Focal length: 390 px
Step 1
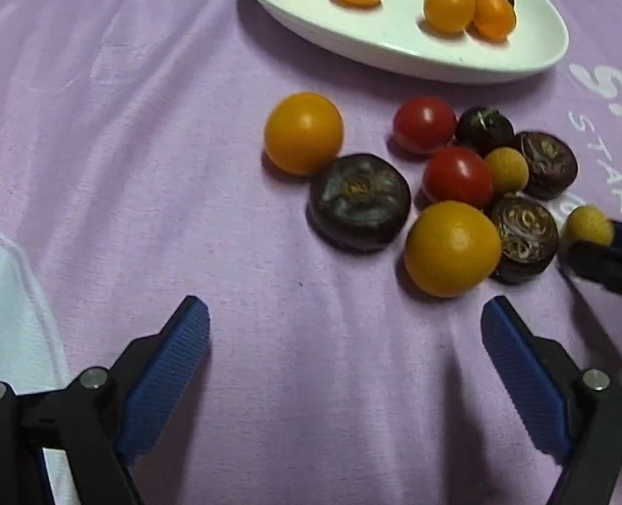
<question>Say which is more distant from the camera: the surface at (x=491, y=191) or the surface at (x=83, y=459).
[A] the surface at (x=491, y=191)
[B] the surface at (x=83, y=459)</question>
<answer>A</answer>
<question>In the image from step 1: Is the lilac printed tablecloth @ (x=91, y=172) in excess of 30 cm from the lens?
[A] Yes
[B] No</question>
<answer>B</answer>
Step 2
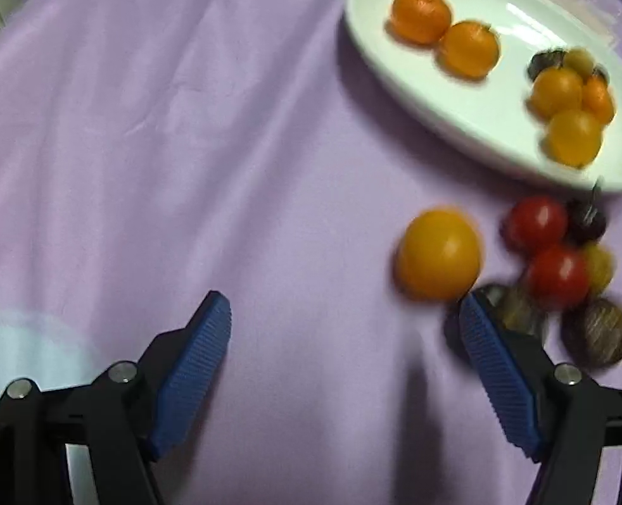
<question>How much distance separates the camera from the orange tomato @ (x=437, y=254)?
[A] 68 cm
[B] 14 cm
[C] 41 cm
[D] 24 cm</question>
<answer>B</answer>
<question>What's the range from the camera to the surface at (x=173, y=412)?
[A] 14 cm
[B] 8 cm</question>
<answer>B</answer>
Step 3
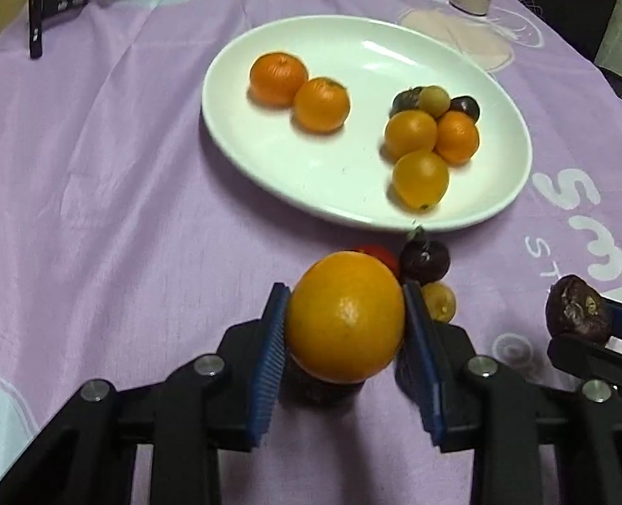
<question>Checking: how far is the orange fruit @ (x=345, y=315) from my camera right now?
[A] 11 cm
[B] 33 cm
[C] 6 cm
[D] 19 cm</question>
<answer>A</answer>
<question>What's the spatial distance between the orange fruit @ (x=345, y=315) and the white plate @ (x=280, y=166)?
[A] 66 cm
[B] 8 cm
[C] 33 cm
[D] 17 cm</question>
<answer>D</answer>
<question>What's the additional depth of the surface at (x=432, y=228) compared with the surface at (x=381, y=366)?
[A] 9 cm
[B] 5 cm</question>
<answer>A</answer>
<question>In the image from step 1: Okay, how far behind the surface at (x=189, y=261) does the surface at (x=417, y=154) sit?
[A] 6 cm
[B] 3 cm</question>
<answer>B</answer>
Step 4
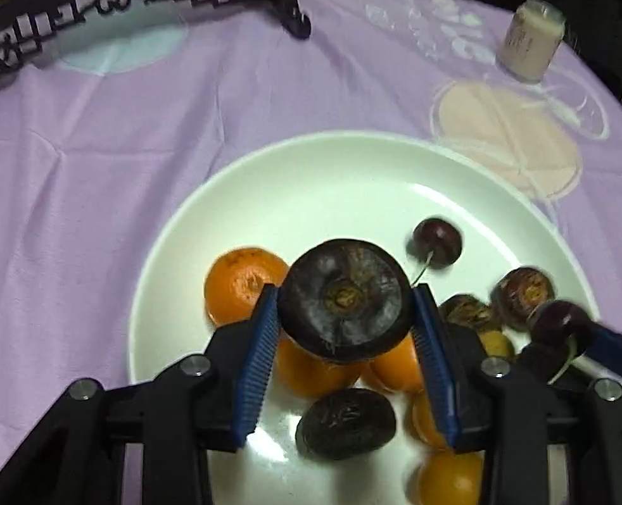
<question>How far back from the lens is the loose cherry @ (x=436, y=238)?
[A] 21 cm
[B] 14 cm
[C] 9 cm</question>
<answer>A</answer>
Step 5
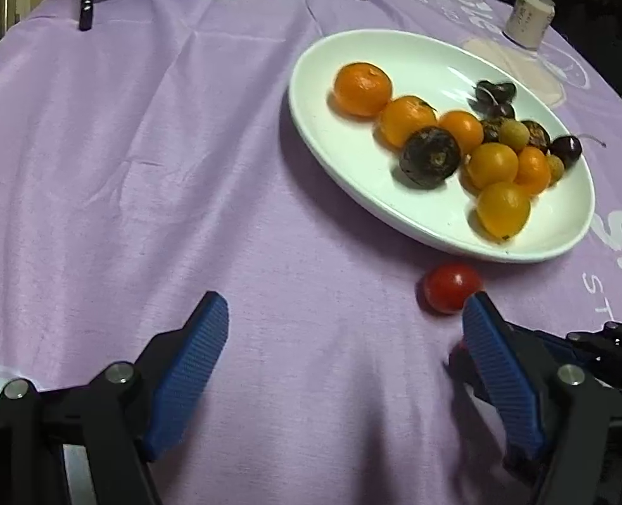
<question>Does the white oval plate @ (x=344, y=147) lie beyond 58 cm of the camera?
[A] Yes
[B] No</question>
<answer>B</answer>
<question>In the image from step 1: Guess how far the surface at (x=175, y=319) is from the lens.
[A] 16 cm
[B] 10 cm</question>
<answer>B</answer>
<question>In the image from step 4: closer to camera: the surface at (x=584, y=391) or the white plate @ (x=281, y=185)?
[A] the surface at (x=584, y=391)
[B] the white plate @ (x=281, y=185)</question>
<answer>A</answer>
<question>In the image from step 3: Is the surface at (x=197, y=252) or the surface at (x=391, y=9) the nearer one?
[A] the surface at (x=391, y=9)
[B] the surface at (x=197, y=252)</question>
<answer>B</answer>
